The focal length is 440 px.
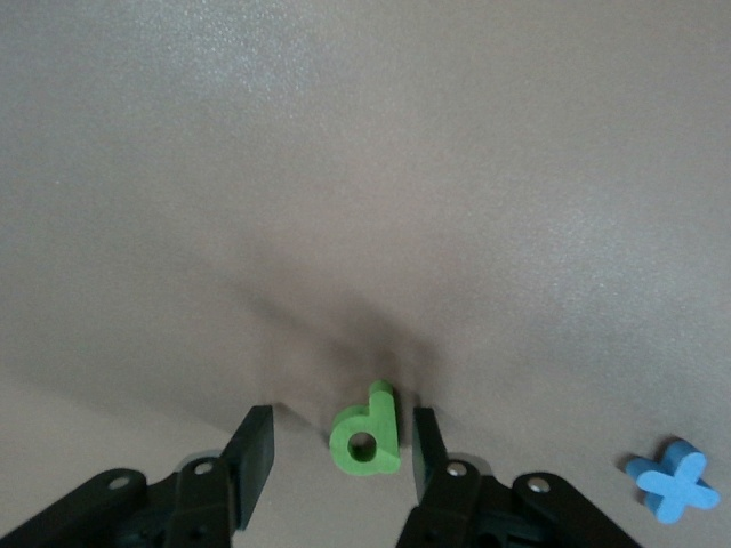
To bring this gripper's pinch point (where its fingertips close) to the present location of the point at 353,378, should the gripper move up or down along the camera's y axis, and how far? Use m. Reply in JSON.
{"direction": "up", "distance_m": 0.028}

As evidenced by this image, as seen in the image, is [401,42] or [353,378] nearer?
[401,42]

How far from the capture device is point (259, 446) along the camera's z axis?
5.56 inches

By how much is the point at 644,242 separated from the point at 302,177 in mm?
110

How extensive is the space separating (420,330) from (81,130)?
124 mm

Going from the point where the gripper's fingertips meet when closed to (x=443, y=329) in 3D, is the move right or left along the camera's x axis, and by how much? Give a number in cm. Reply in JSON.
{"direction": "right", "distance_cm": 3.5}

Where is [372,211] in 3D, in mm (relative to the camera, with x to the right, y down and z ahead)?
(1, -21, 139)

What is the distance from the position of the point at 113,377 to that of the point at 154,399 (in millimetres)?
16

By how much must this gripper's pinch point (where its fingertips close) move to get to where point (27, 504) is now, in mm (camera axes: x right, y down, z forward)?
(-118, 22, 1)

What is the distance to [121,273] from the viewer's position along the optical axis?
0.476 ft

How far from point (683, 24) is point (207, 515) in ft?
0.58

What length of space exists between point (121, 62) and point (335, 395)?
0.12 metres

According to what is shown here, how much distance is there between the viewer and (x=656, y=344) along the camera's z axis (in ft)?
0.48

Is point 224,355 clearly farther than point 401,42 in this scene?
Yes

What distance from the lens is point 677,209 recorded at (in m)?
0.14

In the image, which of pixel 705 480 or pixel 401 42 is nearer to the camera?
pixel 401 42

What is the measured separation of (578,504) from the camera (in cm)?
10.0

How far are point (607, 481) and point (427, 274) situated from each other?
10.2 centimetres

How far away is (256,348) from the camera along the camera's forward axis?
15.0 cm

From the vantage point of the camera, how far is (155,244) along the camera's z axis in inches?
5.63

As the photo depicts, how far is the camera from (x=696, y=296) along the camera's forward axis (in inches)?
5.64

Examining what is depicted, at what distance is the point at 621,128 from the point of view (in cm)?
13.2

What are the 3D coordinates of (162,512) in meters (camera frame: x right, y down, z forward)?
(-0.049, 0.056, 0.105)

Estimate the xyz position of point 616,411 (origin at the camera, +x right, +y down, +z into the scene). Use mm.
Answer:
(86, 46, 153)

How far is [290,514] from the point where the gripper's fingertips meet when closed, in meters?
0.03
